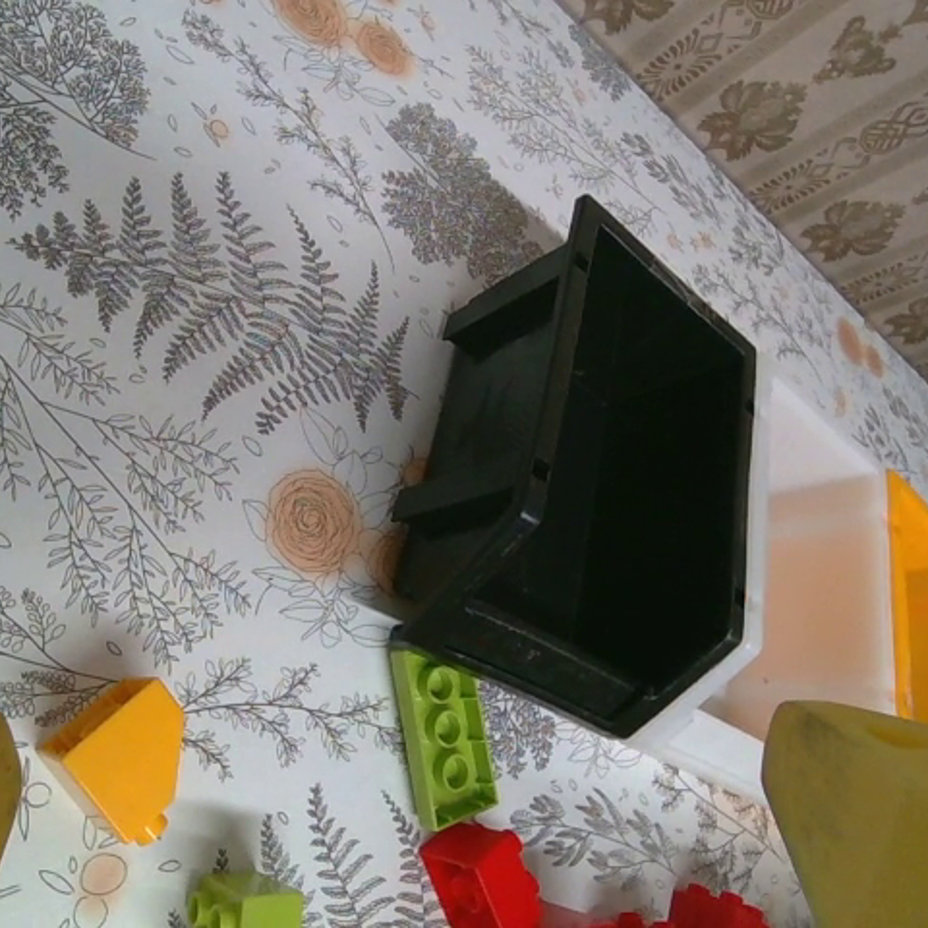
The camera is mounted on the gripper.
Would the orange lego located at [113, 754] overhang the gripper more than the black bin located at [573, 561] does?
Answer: no
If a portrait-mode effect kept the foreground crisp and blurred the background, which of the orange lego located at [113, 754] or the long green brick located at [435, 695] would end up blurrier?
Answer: the long green brick
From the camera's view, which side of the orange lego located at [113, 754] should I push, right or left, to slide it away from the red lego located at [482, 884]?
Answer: right
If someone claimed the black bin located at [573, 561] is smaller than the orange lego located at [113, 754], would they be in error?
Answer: yes
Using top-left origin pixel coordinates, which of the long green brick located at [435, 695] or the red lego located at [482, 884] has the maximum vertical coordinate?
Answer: the red lego
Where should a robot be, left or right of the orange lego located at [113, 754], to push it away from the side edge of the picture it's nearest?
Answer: left
